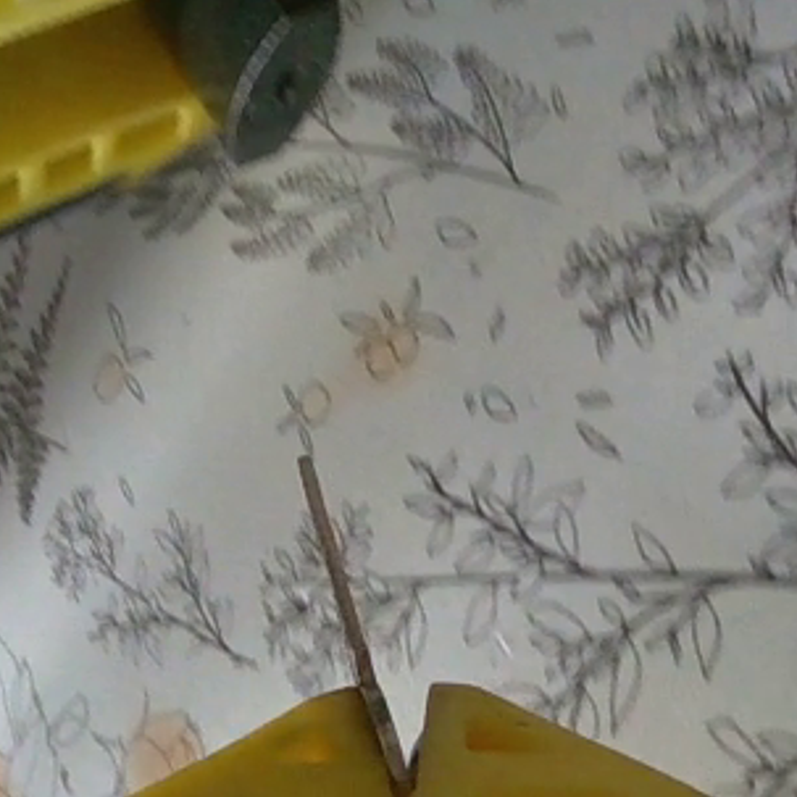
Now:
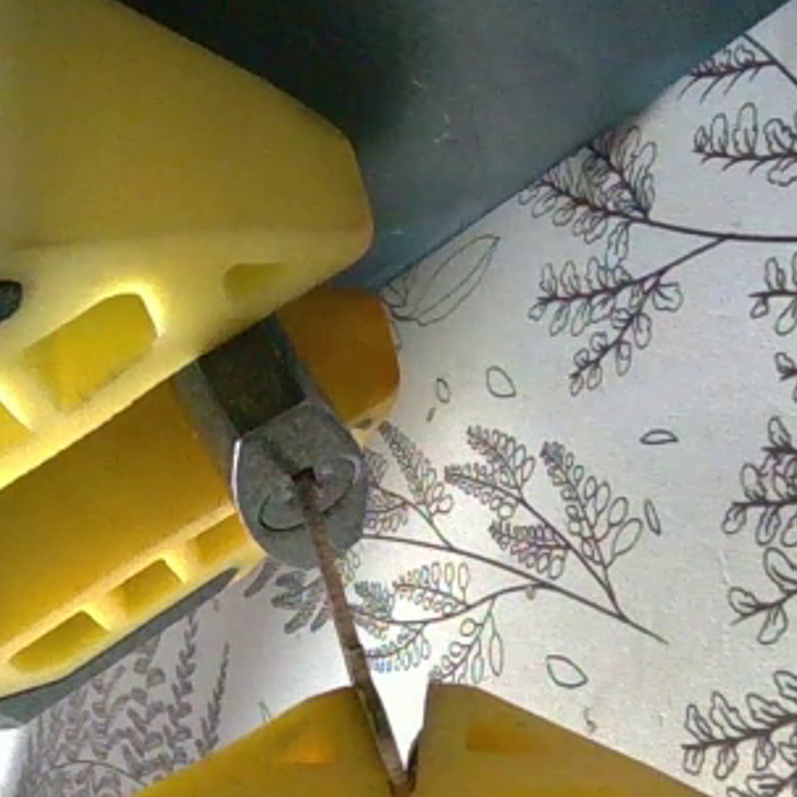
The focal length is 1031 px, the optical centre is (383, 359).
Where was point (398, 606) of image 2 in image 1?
[281, 201]
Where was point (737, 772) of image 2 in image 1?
[608, 285]
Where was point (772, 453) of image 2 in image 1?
[677, 45]
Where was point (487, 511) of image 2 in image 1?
[390, 111]
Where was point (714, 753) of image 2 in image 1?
[588, 275]
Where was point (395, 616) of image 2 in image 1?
[277, 210]
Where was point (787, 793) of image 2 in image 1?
[648, 294]
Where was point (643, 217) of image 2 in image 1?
out of view
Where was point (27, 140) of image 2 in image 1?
out of view
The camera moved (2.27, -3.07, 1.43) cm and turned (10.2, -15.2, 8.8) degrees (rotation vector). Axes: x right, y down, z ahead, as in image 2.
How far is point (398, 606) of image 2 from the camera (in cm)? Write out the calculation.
Match in image 1: (281, 201)
Lens distortion: small
Without the rotation = (281, 201) rotated by (-10.2, 15.2, -8.8) degrees = (547, 382)
Disparity in y = 382 - 606 = -224 px
Pixels from centre = 382 - 359 = 23 px
Depth = (focal length · move down - pixels from centre · move ahead) / disparity = (1031 · (-3.07) - 23 · 1.43) / (-224) = (-3165.17 - 32.89) / (-224) = -3198.06 / (-224) = 14.3 cm
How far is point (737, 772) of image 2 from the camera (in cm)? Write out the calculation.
Match in image 1: (608, 285)
Lens distortion: small
Without the rotation = (608, 285) rotated by (-10.2, 15.2, -8.8) degrees = (918, 412)
Disparity in y = 412 - 772 = -360 px
Pixels from centre = 412 - 359 = 53 px
Depth = (focal length · move down - pixels from centre · move ahead) / disparity = (1031 · (-3.07) - 53 · 1.43) / (-360) = (-3165.17 - 75.79) / (-360) = -3240.96 / (-360) = 9.0 cm
